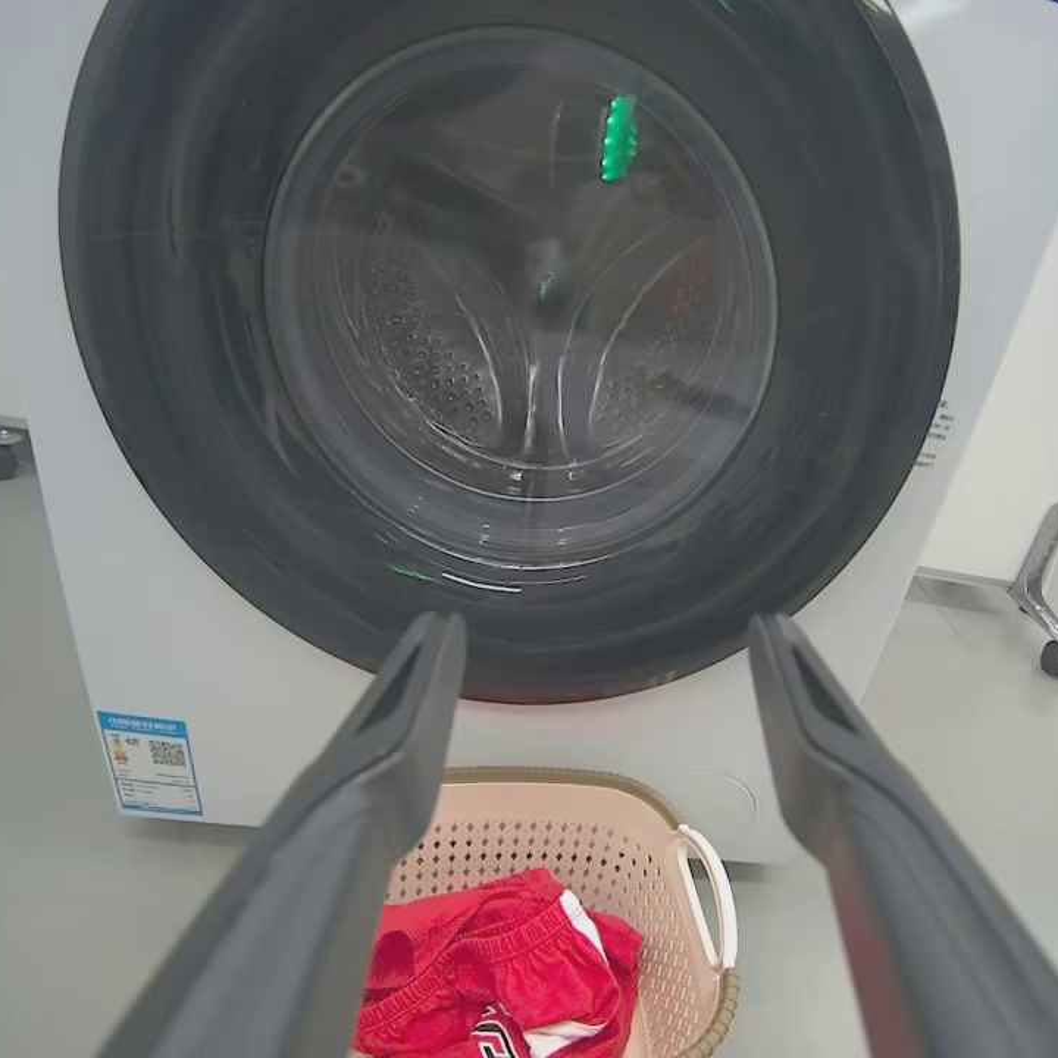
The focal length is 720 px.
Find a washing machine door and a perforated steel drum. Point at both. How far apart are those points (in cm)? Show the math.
Washing machine door: pixel (509, 338), depth ≈ 44.8 cm
Perforated steel drum: pixel (443, 369), depth ≈ 45.7 cm
Offset across the image ≈ 4.7 cm
Depth offset = 45.7 - 44.8 = 0.9 cm
Total distance = sqrt(offset across the image^2 + depth offset^2) = sqrt(4.7^2 + 0.9^2) = 4.8 cm
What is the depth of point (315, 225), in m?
0.395
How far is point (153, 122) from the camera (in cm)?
33.4
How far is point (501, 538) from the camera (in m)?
0.474
